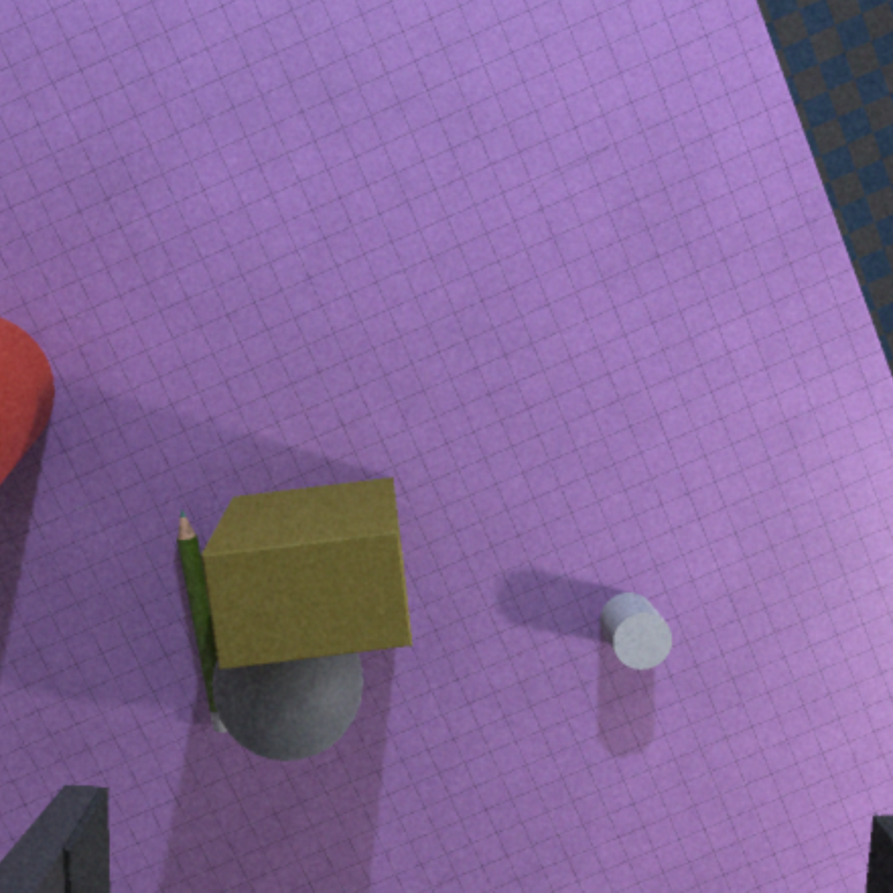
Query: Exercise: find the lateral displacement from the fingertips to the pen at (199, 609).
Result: left by 97 millimetres
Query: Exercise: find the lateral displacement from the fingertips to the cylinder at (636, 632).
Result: right by 74 millimetres
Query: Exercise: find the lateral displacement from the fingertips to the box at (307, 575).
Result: left by 46 millimetres
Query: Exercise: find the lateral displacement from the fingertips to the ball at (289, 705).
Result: left by 56 millimetres
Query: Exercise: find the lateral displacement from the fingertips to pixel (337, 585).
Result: left by 36 millimetres
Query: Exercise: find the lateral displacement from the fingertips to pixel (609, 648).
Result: right by 68 millimetres
